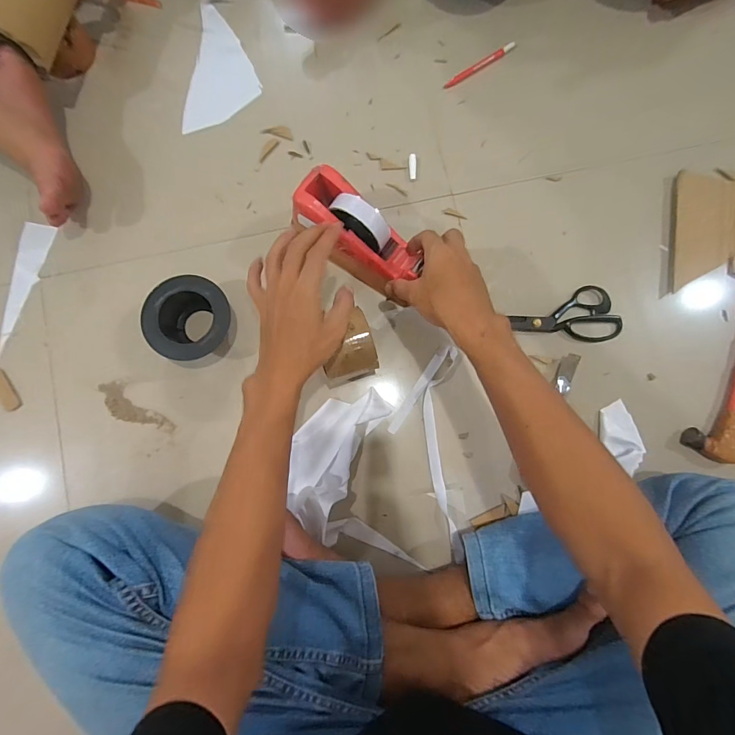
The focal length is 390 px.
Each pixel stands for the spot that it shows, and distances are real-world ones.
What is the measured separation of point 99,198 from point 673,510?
853 mm

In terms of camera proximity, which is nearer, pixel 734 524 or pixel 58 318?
pixel 734 524

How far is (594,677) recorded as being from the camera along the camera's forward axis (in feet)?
1.24

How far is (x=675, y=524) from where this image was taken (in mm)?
426

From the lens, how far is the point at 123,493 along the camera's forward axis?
1.681 feet

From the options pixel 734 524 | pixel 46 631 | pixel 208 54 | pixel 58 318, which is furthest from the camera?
pixel 208 54

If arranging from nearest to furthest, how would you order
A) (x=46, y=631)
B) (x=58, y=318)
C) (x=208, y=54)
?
(x=46, y=631) → (x=58, y=318) → (x=208, y=54)

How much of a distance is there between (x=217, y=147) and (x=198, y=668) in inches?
24.87

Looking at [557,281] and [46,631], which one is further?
[557,281]

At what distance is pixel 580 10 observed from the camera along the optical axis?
63.7 centimetres

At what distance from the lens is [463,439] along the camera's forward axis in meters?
0.53

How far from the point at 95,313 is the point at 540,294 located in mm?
622

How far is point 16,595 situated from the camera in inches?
13.73

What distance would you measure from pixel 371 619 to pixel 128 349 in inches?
17.87

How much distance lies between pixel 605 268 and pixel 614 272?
1.5 cm

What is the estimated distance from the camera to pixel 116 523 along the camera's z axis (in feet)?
1.29

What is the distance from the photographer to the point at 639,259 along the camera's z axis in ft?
1.89

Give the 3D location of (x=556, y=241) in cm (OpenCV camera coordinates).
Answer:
(28.1, -18.7, 57.9)

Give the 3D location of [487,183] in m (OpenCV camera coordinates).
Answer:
(0.180, -0.278, 0.586)

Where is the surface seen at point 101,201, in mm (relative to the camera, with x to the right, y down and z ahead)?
(-392, -245, 573)

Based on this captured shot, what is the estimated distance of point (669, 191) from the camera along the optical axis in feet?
1.92

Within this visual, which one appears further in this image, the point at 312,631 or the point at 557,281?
the point at 557,281

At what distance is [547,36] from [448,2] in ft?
0.56
